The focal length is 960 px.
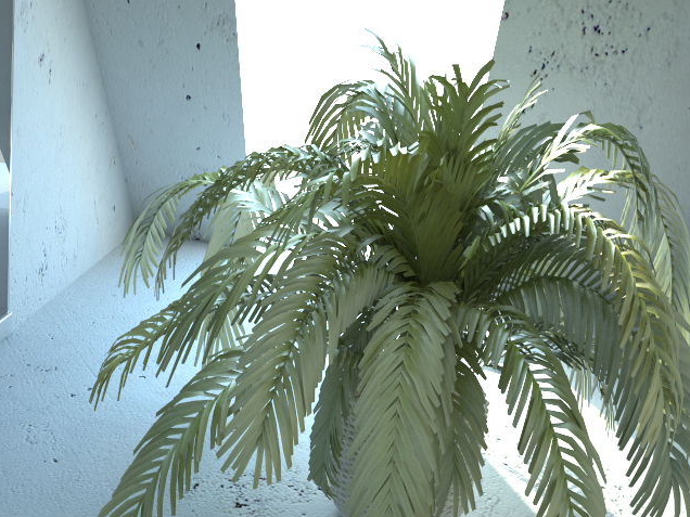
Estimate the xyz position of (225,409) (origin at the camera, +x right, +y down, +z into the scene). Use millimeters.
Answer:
(-164, 207, 1308)

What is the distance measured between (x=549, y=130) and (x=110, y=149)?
5.44ft

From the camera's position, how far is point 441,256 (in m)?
1.62

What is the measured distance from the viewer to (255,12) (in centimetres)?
273

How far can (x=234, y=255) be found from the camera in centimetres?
149

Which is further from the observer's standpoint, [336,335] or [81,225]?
[81,225]

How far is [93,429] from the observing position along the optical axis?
6.56 feet

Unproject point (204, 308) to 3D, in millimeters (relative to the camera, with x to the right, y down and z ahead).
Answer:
(-216, 77, 1464)

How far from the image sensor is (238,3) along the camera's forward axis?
2.49 m

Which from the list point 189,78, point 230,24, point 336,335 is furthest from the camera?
point 189,78

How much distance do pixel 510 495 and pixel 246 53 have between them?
1416 millimetres

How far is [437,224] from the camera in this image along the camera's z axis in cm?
157

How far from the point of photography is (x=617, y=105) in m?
2.52

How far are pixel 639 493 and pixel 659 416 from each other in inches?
7.3

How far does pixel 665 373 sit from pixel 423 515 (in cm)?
38

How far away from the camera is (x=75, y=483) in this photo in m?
1.80

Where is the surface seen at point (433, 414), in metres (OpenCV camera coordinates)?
(0.12, 0.21, 1.31)

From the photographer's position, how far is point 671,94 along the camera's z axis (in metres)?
2.47

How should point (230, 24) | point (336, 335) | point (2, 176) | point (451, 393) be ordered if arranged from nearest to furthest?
1. point (336, 335)
2. point (451, 393)
3. point (2, 176)
4. point (230, 24)

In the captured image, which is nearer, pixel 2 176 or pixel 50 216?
pixel 2 176

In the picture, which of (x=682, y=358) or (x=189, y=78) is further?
(x=189, y=78)

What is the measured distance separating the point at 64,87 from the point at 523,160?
136cm

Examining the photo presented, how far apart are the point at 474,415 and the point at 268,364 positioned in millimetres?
361
